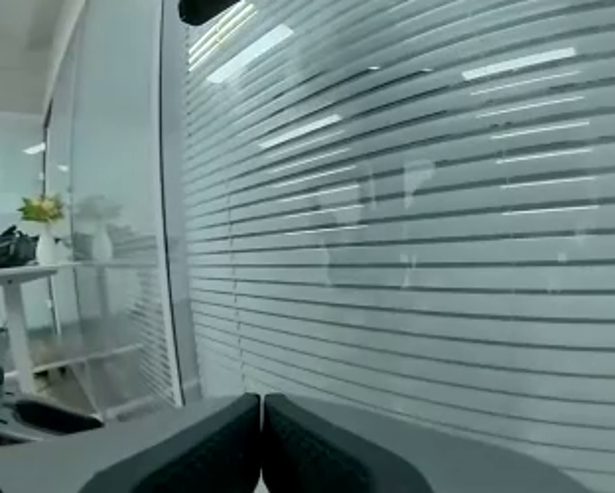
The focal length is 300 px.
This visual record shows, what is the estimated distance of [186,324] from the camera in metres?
0.464

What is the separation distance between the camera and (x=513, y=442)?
187 mm

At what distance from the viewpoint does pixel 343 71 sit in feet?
0.788

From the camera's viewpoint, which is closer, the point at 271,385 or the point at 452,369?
the point at 452,369

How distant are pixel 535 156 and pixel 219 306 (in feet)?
1.253

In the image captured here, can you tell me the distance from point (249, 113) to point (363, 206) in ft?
0.585

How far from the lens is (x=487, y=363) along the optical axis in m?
0.199

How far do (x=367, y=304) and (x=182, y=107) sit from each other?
1.273 ft

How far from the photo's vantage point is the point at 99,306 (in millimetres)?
779

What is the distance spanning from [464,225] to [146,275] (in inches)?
21.55

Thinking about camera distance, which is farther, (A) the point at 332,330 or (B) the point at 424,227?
(A) the point at 332,330

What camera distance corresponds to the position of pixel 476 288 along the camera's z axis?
7.91 inches

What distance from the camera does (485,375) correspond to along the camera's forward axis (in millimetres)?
200

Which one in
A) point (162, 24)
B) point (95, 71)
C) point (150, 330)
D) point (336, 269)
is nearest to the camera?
point (336, 269)

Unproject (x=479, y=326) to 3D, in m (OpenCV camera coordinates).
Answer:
(0.126, 0.058, 0.202)

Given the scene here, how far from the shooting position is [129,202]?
0.564m

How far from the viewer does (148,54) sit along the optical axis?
0.472 metres

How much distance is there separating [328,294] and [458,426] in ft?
0.530

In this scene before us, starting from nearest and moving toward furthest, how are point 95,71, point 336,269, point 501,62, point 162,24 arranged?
1. point 501,62
2. point 336,269
3. point 162,24
4. point 95,71

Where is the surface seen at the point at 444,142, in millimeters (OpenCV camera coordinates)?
(100, -74, 201)

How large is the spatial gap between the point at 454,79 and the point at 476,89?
1.7cm

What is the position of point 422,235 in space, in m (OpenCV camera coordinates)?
(0.088, -0.008, 0.221)

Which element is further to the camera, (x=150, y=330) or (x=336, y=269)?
(x=150, y=330)
